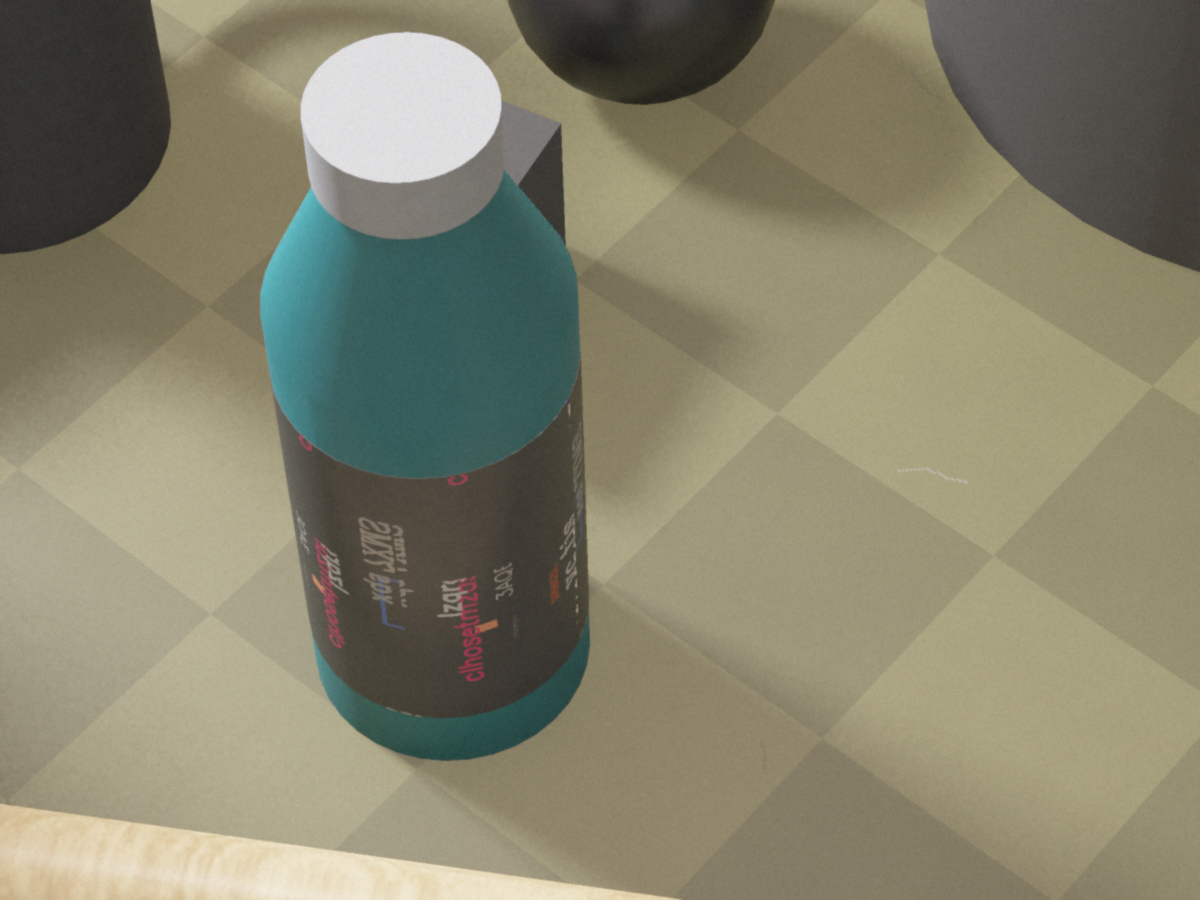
As for the bottle near (429,409) and the point at (506,737), the farther away is the point at (506,737).
Measured from the camera, the point at (432,21) is 28 in away.
The depth at the point at (63,203) is 26 in.
From the lens, the point at (363,151) is about 19 in away.
